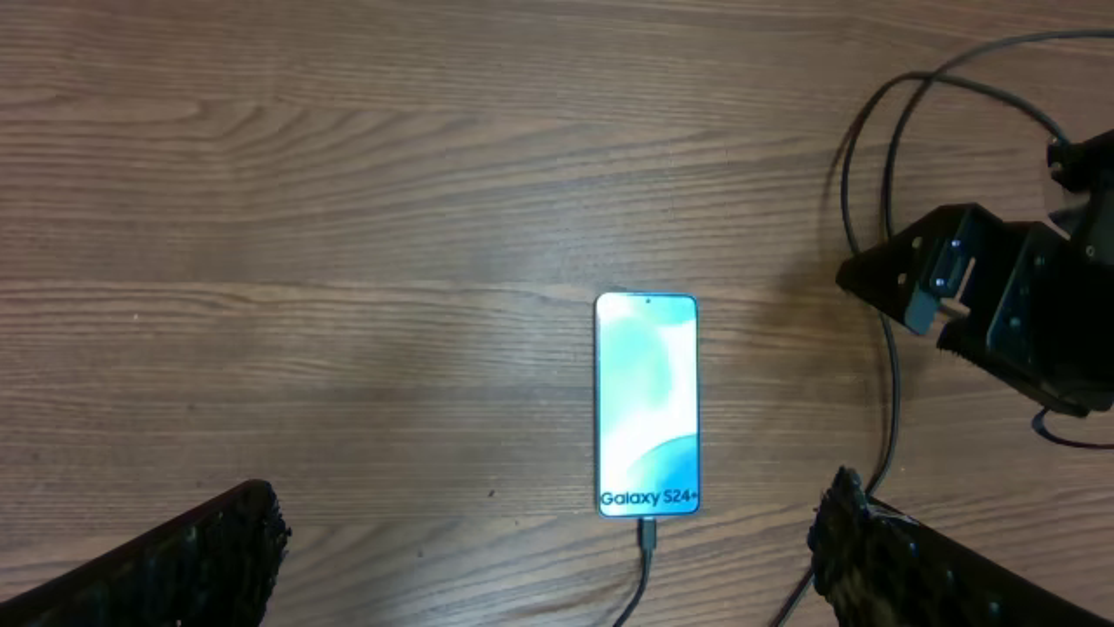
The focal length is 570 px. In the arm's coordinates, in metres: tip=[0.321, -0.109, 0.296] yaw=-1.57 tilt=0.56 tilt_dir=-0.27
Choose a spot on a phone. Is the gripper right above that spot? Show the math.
Phone: pixel (648, 375)
Where the gripper would land: (483, 397)
Gap right in the image ≈ 0.116 m
Gap up in the image ≈ 0.017 m
Image right, in the arm's axes = (cos(yaw), sin(yaw)) = (cos(-1.57), sin(-1.57)) = (0.001, -1.000)
Image up, in the arm's axes = (-sin(yaw), cos(yaw)) = (1.000, 0.001)
Move = gap right * image right + gap up * image up = 0.116 * (0.001, -1.000) + 0.017 * (1.000, 0.001) = (0.017, -0.116) m
Goal = tip + move = (0.321, -0.109) + (0.017, -0.116) = (0.338, -0.225) m
Distance to move = sqrt(0.017^2 + (-0.116)^2) = 0.117 m
Lined up (within 0.02 m)? 0.117 >= 0.02, so no
